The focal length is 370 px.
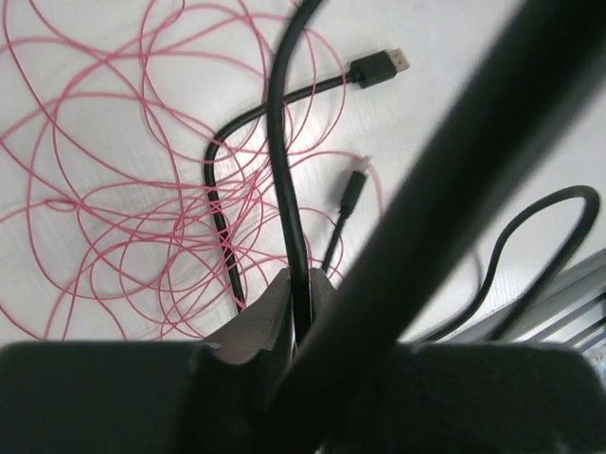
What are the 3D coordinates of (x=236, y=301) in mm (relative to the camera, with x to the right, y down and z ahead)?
(-48, 48, 259)

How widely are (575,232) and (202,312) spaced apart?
0.36 metres

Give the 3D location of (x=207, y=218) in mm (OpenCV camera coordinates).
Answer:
(-64, -9, 243)

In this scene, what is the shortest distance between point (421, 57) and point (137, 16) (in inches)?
7.66

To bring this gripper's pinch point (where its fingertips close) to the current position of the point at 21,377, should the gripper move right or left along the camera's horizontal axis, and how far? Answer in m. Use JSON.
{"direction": "left", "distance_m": 0.023}

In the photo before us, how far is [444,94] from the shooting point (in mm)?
288

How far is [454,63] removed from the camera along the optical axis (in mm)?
286

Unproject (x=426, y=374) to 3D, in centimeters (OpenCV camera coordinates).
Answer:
(1.1, 1.2, 3.2)

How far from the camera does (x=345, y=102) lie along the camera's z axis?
0.859ft

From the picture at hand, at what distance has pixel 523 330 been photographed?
1.200ft

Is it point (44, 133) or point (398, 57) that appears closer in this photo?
point (44, 133)

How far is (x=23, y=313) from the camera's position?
0.22m

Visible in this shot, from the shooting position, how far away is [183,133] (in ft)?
0.75

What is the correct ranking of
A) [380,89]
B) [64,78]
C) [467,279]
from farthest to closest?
[467,279], [380,89], [64,78]

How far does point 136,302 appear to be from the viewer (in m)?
0.24

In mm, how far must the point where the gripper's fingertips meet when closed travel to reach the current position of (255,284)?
120

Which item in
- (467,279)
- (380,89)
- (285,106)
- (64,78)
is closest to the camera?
(64,78)

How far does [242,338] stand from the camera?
7.9 cm

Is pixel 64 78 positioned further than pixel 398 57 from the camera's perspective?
No

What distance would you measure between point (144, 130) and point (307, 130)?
10.4cm

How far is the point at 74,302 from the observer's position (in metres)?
0.23

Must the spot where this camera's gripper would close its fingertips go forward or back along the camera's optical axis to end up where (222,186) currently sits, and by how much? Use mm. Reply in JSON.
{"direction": "forward", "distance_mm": 94}

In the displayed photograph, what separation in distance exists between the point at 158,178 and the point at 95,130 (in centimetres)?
4.3

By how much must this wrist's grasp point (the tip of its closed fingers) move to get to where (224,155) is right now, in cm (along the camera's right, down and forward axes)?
(-5.0, -6.7, 9.1)

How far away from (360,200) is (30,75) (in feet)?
0.70

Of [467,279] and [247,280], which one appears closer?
[247,280]
